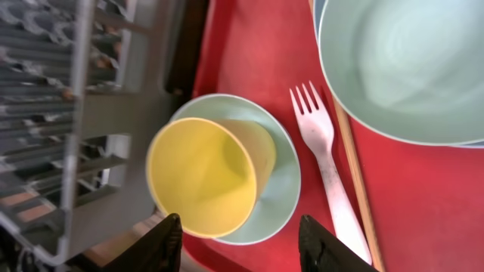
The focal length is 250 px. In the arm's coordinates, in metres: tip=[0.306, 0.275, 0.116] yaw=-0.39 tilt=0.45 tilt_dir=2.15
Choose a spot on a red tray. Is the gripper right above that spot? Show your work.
Red tray: at (424, 180)
Where the gripper would land: (290, 159)
Gap right in the picture ≈ 0.094 m
Gap up in the picture ≈ -0.011 m
Picture right, in the arm's axes = (cos(yaw), sin(yaw)) = (cos(-0.39), sin(-0.39)) = (0.925, -0.380)
Picture up, in the arm's axes = (-sin(yaw), cos(yaw)) = (0.380, 0.925)
Move = gap right × picture right + gap up × picture up = 0.094 × (0.925, -0.380) + (-0.011) × (0.380, 0.925) = (0.083, -0.046) m
Target = tip + move = (0.306, 0.275) + (0.083, -0.046) = (0.389, 0.229) m
Length of the move = √(0.083² + (-0.046)²) = 0.095 m
Lined up (within 0.02 m)? 0.095 ≥ 0.02, so no
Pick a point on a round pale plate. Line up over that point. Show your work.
Round pale plate: at (217, 106)
Where the gripper would land: (290, 159)
Gap right in the picture ≈ -0.054 m
Gap up in the picture ≈ 0.040 m
Picture right, in the arm's axes = (cos(yaw), sin(yaw)) = (cos(-0.39), sin(-0.39)) = (0.925, -0.380)
Picture up, in the arm's axes = (-sin(yaw), cos(yaw)) = (0.380, 0.925)
Move = gap right × picture right + gap up × picture up = -0.054 × (0.925, -0.380) + 0.040 × (0.380, 0.925) = (-0.035, 0.058) m
Target = tip + move = (0.306, 0.275) + (-0.035, 0.058) = (0.271, 0.333) m
Length of the move = √((-0.035)² + 0.058²) = 0.068 m
Lined up before moving (within 0.02 m)? 0.068 ≥ 0.02, so no
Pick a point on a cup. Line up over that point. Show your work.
Cup: at (210, 162)
Where the gripper would land: (290, 159)
Gap right in the picture ≈ -0.065 m
Gap up in the picture ≈ -0.007 m
Picture right, in the arm's axes = (cos(yaw), sin(yaw)) = (cos(-0.39), sin(-0.39)) = (0.925, -0.380)
Picture up, in the arm's axes = (-sin(yaw), cos(yaw)) = (0.380, 0.925)
Move = gap right × picture right + gap up × picture up = -0.065 × (0.925, -0.380) + (-0.007) × (0.380, 0.925) = (-0.063, 0.018) m
Target = tip + move = (0.306, 0.275) + (-0.063, 0.018) = (0.243, 0.293) m
Length of the move = √((-0.063)² + 0.018²) = 0.066 m
Lined up before moving (within 0.02 m)? 0.066 ≥ 0.02, so no
